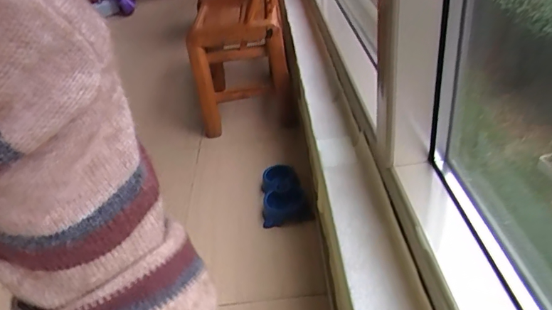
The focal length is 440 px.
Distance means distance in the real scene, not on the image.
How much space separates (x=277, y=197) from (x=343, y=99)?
0.944ft

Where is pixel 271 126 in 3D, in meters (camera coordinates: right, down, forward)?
(-0.014, -0.086, 1.328)

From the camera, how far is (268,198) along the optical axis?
1.07 meters

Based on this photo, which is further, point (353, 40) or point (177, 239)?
point (353, 40)

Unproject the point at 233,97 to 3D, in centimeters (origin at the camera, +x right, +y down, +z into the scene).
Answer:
(-13.2, -18.1, 136.2)

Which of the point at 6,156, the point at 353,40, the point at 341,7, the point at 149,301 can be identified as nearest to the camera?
the point at 6,156

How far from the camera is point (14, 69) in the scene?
6.99 inches

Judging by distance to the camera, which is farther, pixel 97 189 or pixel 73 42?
pixel 97 189

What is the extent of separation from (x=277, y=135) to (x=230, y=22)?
0.36 metres

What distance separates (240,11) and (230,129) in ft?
1.30

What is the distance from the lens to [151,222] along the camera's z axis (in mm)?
269

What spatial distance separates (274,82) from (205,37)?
10.78 inches

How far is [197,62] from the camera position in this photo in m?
1.23

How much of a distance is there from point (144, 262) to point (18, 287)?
74mm

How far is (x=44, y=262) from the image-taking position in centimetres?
23.8

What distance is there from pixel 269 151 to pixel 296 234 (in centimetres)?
37.4

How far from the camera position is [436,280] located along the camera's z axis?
49.7 centimetres

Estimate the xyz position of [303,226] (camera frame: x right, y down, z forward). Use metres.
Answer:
(0.063, 0.166, 1.008)

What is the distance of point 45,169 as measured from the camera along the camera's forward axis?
206 millimetres

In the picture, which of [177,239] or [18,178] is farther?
[177,239]

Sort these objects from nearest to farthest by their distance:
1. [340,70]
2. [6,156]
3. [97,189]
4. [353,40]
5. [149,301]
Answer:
[6,156] < [97,189] < [149,301] < [340,70] < [353,40]

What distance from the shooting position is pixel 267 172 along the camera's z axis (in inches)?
45.42

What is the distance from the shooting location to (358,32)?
115.0 cm
